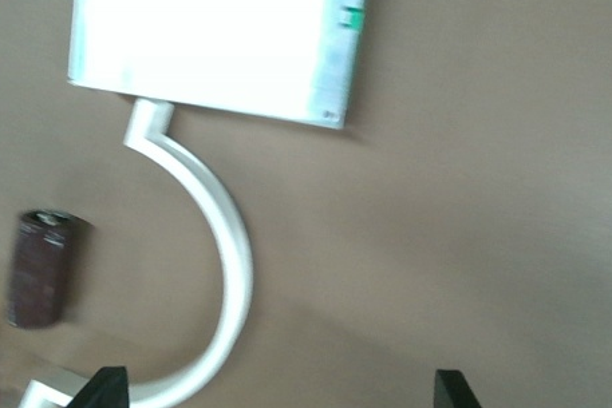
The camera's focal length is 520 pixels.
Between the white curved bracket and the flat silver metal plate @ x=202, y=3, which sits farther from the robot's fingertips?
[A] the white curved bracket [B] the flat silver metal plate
B
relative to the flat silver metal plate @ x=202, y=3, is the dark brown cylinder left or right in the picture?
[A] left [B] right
A
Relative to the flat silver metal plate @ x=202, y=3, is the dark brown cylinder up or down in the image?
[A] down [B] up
A
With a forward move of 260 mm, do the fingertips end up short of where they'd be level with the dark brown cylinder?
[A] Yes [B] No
B
